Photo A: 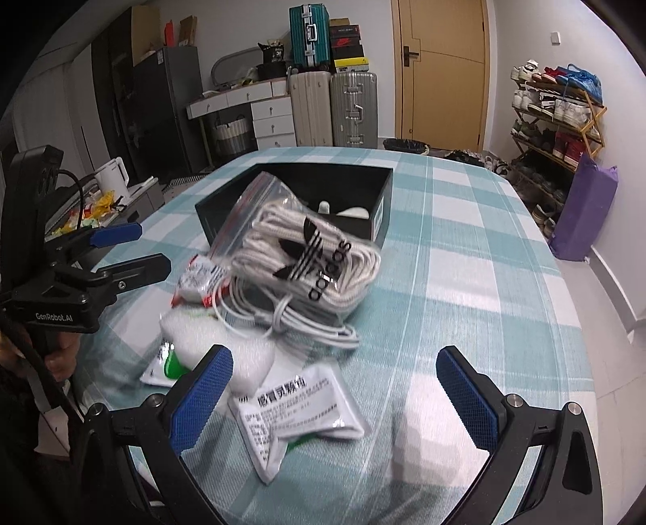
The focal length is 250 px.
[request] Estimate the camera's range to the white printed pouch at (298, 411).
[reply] About 138 millimetres.
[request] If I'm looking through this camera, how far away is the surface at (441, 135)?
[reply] Close to 1986 millimetres.
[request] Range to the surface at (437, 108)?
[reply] I'd estimate 1784 millimetres.
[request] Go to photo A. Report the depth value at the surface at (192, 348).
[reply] Maybe 147 millimetres.
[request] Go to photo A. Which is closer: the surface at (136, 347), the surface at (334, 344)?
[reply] It looks like the surface at (334, 344) is nearer.
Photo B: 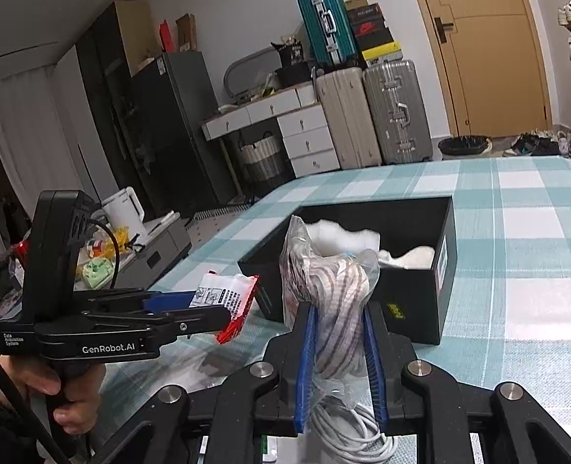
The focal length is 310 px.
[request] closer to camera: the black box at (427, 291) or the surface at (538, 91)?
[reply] The black box at (427, 291) sits closer.
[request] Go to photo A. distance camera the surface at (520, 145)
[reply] Close to 1186 millimetres.
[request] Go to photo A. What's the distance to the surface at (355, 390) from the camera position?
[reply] Roughly 155 millimetres.
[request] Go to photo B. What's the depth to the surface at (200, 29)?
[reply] Somewhere near 2327 millimetres.
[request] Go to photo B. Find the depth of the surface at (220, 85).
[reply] Its depth is about 2527 millimetres.
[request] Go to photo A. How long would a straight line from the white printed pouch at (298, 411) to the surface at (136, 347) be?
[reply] That's roughly 177 millimetres.
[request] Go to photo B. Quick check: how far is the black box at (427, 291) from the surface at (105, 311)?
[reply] Best guess: 249 millimetres.
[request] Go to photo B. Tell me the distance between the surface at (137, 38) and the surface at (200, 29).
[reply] It's about 650 millimetres.
